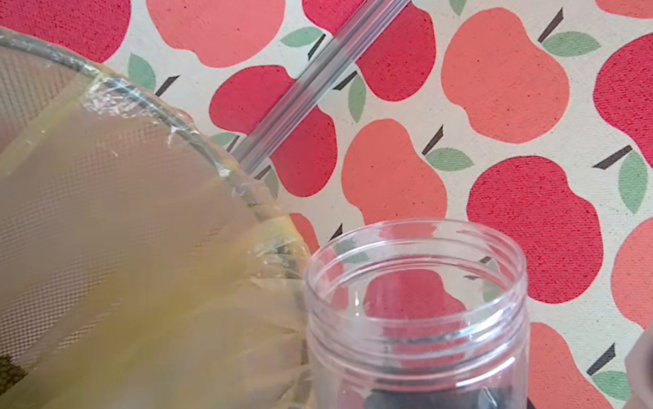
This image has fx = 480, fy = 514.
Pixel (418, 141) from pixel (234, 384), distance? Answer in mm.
503
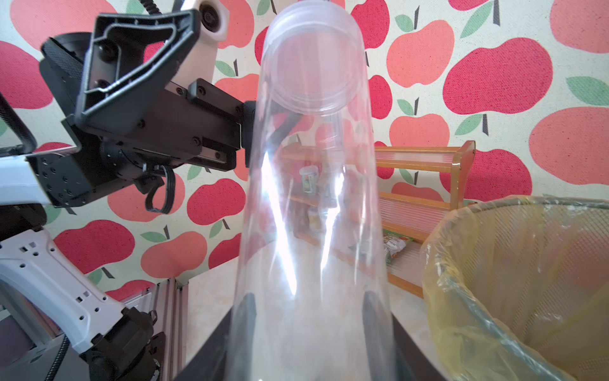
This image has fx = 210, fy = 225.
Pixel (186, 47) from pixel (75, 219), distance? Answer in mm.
745
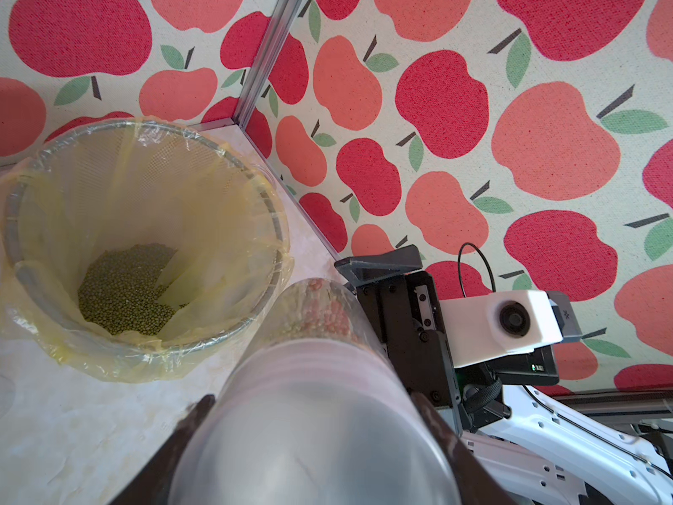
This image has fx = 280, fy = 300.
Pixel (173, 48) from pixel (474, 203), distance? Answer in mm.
642
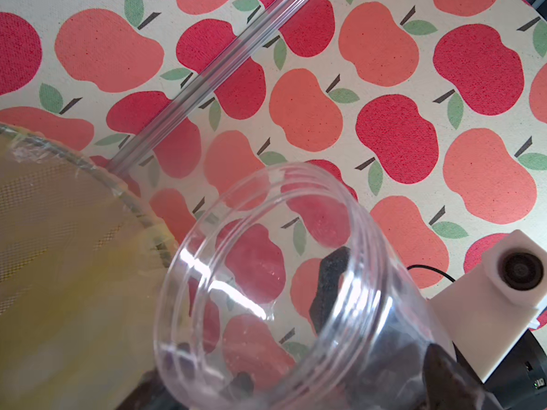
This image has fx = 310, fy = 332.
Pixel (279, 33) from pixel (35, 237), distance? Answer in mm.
591
